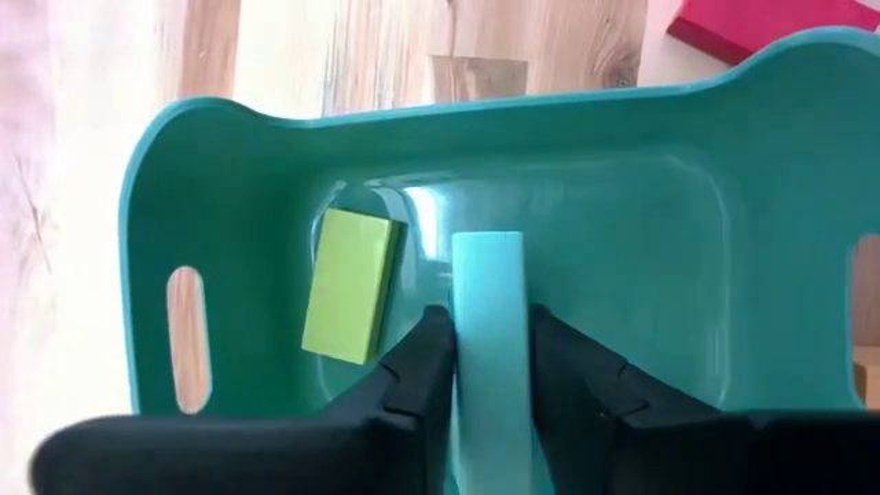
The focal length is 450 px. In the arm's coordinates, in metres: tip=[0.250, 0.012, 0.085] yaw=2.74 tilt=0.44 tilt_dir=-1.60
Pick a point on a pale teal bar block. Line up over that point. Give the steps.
Pale teal bar block: pixel (490, 297)
Spot straight below the gripper: (485, 329)
Offset right in the image ≈ 0.003 m
Offset up in the image ≈ 0.009 m
Image right, in the arm's axes = (cos(yaw), sin(yaw)) = (cos(2.74), sin(2.74)) = (-0.920, 0.391)
Image up, in the arm's axes = (-sin(yaw), cos(yaw)) = (-0.391, -0.920)
Move = offset right × image right + offset up × image up = 0.003 × (-0.920, 0.391) + 0.009 × (-0.391, -0.920) = (-0.006, -0.007) m
New position = tip + move = (0.250, 0.012) + (-0.006, -0.007) = (0.244, 0.005) m
Distance to move = √((-0.006)² + (-0.007)²) = 0.009 m
Lined up to begin with (within 0.02 m)? 0.009 < 0.02, so yes
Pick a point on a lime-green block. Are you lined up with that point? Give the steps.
Lime-green block: pixel (349, 286)
Spot straight below the gripper: (485, 329)
Offset right in the image ≈ -0.059 m
Offset up in the image ≈ 0.010 m
Image right, in the arm's axes = (cos(yaw), sin(yaw)) = (cos(2.74), sin(2.74)) = (-0.920, 0.391)
Image up, in the arm's axes = (-sin(yaw), cos(yaw)) = (-0.391, -0.920)
Move = offset right × image right + offset up × image up = -0.059 × (-0.920, 0.391) + 0.010 × (-0.391, -0.920) = (0.050, -0.032) m
New position = tip + move = (0.250, 0.012) + (0.050, -0.032) = (0.300, -0.020) m
Distance to move = √(0.050² + (-0.032)²) = 0.059 m
Lined up (within 0.02 m)? 0.059 ≥ 0.02, so no
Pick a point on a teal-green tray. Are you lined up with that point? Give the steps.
Teal-green tray: pixel (411, 117)
Spot straight below the gripper: (485, 329)
Offset right in the image ≈ -0.023 m
Offset up in the image ≈ 0.063 m
Image right, in the arm's axes = (cos(yaw), sin(yaw)) = (cos(2.74), sin(2.74)) = (-0.920, 0.391)
Image up, in the arm's axes = (-sin(yaw), cos(yaw)) = (-0.391, -0.920)
Move = offset right × image right + offset up × image up = -0.023 × (-0.920, 0.391) + 0.063 × (-0.391, -0.920) = (-0.003, -0.067) m
New position = tip + move = (0.250, 0.012) + (-0.003, -0.067) = (0.247, -0.055) m
Distance to move = √((-0.003)² + (-0.067)²) = 0.067 m
Lined up (within 0.02 m)? 0.067 ≥ 0.02, so no
